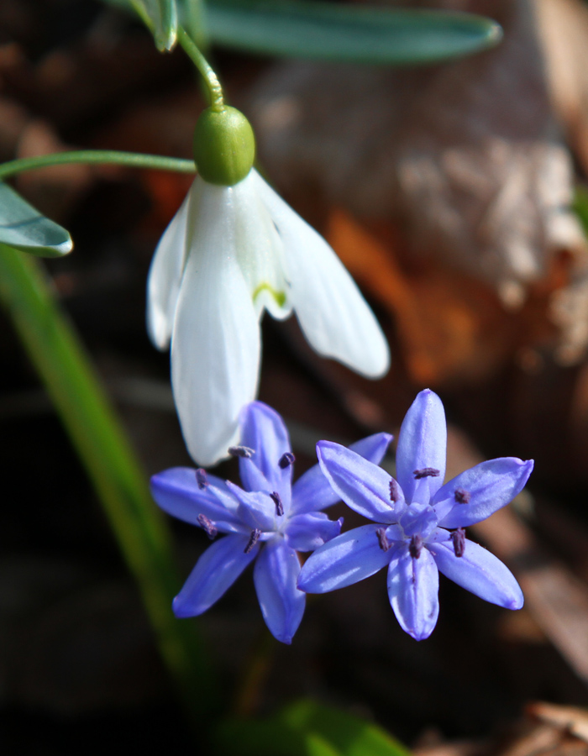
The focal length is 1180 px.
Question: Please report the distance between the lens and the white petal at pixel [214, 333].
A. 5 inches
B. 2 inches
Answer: A. 5 inches

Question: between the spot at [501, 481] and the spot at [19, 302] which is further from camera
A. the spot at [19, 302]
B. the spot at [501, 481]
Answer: A. the spot at [19, 302]

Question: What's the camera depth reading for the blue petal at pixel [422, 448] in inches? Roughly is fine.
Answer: 4 inches.

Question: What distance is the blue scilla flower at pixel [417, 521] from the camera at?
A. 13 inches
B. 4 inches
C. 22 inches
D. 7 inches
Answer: B. 4 inches

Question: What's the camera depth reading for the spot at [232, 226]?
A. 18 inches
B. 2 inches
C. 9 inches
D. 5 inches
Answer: D. 5 inches

